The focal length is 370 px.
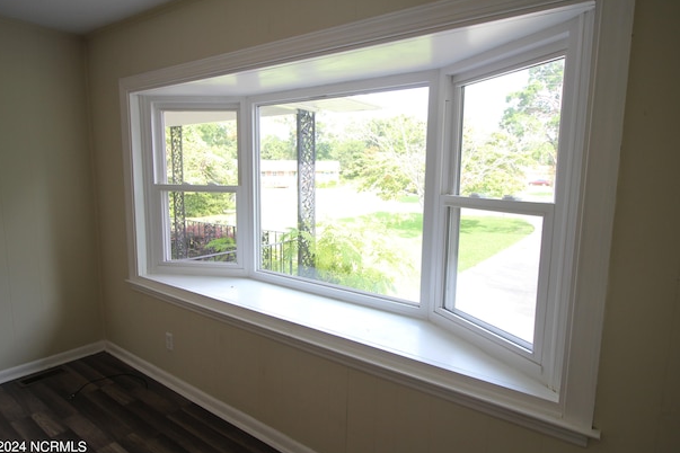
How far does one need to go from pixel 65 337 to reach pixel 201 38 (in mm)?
2619

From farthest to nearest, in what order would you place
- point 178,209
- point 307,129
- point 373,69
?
point 178,209 > point 307,129 > point 373,69

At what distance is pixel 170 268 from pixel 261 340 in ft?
4.16

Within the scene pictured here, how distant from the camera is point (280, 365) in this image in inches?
79.5

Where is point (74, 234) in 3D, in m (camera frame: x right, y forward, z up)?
(-2.14, 3.01, -0.07)

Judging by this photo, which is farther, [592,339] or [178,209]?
[178,209]

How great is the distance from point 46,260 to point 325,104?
2.47 meters

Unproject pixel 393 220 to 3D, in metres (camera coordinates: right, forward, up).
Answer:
(0.30, 2.09, 0.03)

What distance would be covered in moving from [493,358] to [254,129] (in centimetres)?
209

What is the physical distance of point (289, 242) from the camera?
2600 millimetres

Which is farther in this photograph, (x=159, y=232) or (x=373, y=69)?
(x=159, y=232)

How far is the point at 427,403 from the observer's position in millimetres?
1504

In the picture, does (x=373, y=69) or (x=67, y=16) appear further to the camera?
(x=67, y=16)

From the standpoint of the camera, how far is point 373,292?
218cm

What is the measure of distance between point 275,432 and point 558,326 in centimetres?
160

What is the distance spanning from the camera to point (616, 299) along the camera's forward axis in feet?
3.59

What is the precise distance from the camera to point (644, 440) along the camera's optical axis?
1084mm

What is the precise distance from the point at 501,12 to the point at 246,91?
1786 mm

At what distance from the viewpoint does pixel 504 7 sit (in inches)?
47.0

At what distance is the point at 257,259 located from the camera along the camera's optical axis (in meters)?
2.78

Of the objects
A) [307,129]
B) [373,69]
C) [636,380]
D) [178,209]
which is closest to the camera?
[636,380]

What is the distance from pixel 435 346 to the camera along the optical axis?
1657 millimetres

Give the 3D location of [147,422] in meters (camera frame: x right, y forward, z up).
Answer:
(-1.18, 2.28, -1.20)
